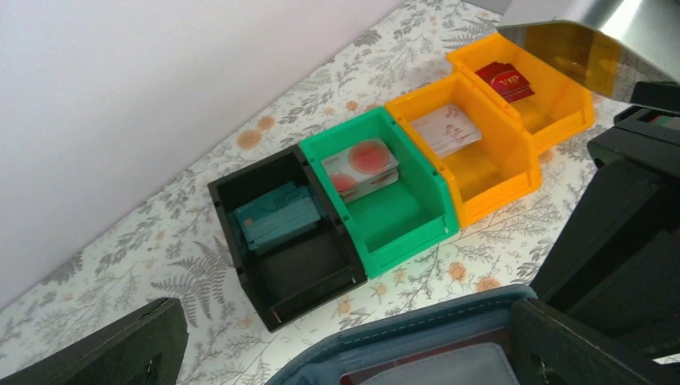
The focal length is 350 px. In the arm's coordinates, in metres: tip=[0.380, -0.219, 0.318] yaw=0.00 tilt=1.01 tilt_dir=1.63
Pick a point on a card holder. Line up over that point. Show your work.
Card holder: pixel (434, 333)
Where the gripper would land: (353, 328)
Offset right in the picture ≈ 0.024 m
Offset up in the picture ≈ -0.002 m
Picture right, in the arm's axes = (cos(yaw), sin(yaw)) = (cos(0.00), sin(0.00)) = (1.000, 0.000)
Picture up, in the arm's axes = (-sin(yaw), cos(yaw)) = (0.000, 1.000)
Move = offset right × picture right + offset up × picture up = 0.024 × (1.000, 0.000) + (-0.002) × (0.000, 1.000) = (0.024, -0.002) m
Goal = tip + move = (0.380, -0.219) + (0.024, -0.002) = (0.404, -0.221) m
Distance to move = √(0.024² + (-0.002)²) = 0.024 m
Lined up already (within 0.02 m)? 0.024 ≥ 0.02, so no
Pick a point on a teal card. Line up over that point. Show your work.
Teal card: pixel (277, 218)
Where the gripper would land: (353, 328)
Offset right in the picture ≈ -0.120 m
Offset up in the picture ≈ 0.189 m
Picture right, in the arm's axes = (cos(yaw), sin(yaw)) = (cos(0.00), sin(0.00)) = (1.000, 0.000)
Picture up, in the arm's axes = (-sin(yaw), cos(yaw)) = (0.000, 1.000)
Move = offset right × picture right + offset up × picture up = -0.120 × (1.000, 0.000) + 0.189 × (0.000, 1.000) = (-0.120, 0.189) m
Goal = tip + move = (0.380, -0.219) + (-0.120, 0.189) = (0.260, -0.030) m
Distance to move = √((-0.120)² + 0.189²) = 0.224 m
Lined up already (within 0.02 m)? 0.224 ≥ 0.02, so no
